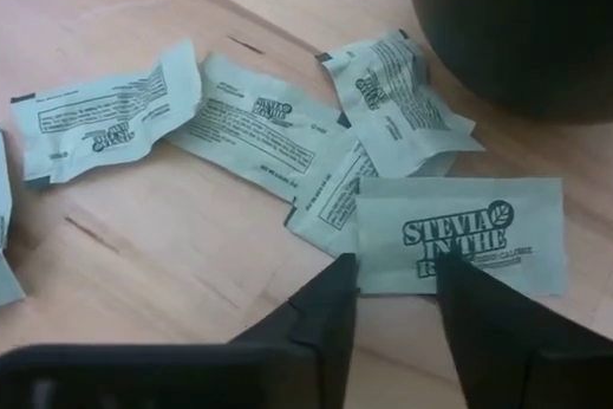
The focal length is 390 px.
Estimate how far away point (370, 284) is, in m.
0.106
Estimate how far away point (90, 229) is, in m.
0.112
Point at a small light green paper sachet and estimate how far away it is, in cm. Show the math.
Pixel: (497, 216)
Endpoints: (358, 235), (562, 236)
Span in the image = sqrt((562 - 358)^2 + (236 - 235)^2) = 204 px
True span ≈ 6.3 cm
Depth = focal length * true span / span in the image = 390 * 6.3 / 204 = 12.0 cm
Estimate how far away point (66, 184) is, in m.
0.116
